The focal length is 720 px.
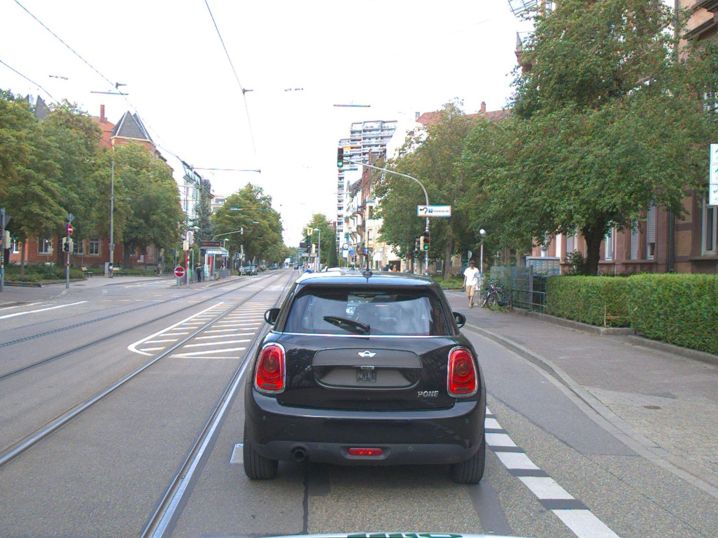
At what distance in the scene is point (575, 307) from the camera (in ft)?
58.2

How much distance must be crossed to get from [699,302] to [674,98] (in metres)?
6.86

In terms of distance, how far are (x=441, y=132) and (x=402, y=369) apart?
4945 centimetres

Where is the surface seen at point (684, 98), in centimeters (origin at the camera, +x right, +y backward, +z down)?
(756, -1672, -377)

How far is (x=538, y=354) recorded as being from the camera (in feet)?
40.5

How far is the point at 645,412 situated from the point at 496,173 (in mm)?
12288

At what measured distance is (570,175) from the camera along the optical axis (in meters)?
17.0

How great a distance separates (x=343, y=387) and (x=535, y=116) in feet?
57.1

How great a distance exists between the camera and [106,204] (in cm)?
7049

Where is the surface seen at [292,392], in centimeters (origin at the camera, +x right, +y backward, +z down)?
(-42, -460, 75)

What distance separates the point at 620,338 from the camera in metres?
14.6

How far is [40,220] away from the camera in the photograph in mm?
50579

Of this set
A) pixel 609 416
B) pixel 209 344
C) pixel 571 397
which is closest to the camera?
pixel 609 416

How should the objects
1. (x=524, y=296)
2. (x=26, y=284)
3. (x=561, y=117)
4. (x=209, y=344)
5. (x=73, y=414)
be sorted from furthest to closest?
(x=26, y=284) → (x=524, y=296) → (x=561, y=117) → (x=209, y=344) → (x=73, y=414)

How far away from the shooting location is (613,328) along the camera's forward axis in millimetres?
15716

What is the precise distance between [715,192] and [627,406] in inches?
122

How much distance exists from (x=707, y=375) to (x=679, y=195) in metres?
7.33

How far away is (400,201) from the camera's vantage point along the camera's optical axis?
51.7 metres

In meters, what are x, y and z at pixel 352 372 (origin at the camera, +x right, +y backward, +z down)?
(-0.04, -4.62, 0.63)

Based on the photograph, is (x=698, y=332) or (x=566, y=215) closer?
(x=698, y=332)

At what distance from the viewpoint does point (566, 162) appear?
17.0 meters

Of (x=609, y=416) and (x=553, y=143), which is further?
(x=553, y=143)

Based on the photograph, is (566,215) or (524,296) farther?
(524,296)
